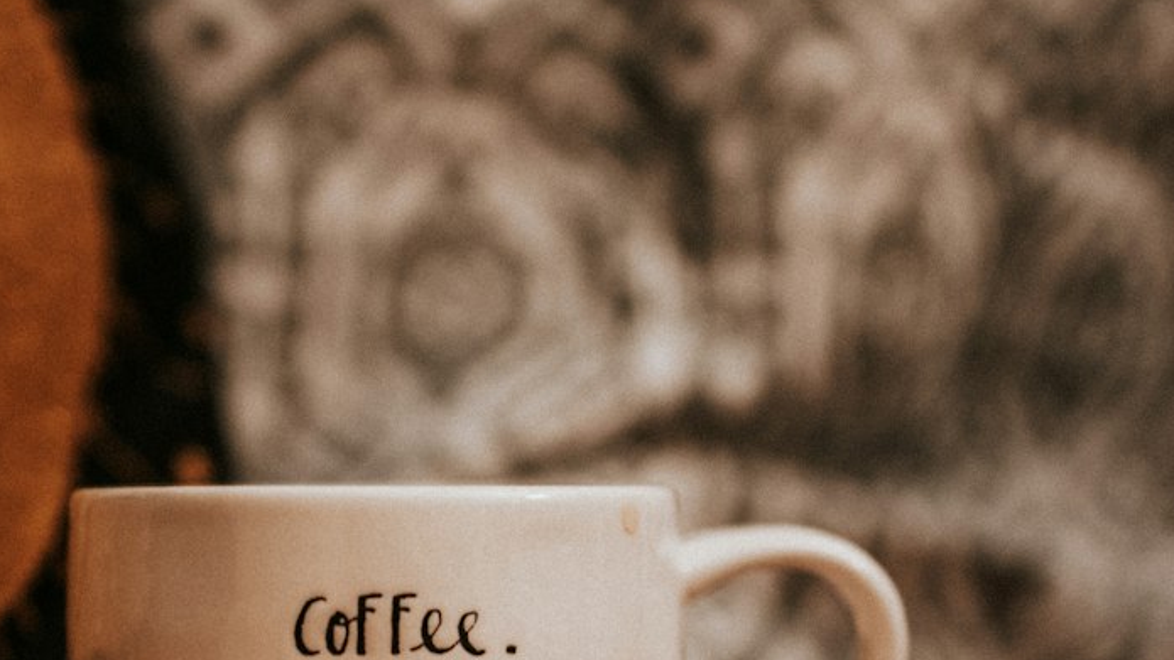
Operator: distance camera the mug rim
Robot: 31.7 centimetres
Operator: What's the span of the mug rim along its longest direction?
Robot: 8.5 centimetres
